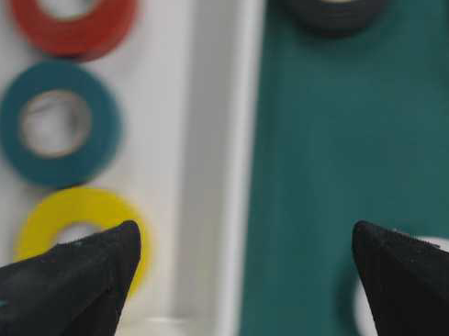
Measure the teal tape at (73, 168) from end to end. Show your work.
Physical size: about 7.2 cm
Opposite edges: (14, 81), (101, 169)
Size in the image = sqrt((101 - 14)^2 + (169 - 81)^2) = 124 px
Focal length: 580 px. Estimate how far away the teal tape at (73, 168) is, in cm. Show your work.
Distance = focal length * physical size / size in the image = 580 * 7.2 / 124 = 33.7 cm
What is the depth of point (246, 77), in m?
0.31
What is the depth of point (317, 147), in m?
0.35
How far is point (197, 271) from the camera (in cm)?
35.0
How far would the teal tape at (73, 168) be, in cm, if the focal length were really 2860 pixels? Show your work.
Distance = focal length * physical size / size in the image = 2860 * 7.2 / 124 = 166.1 cm
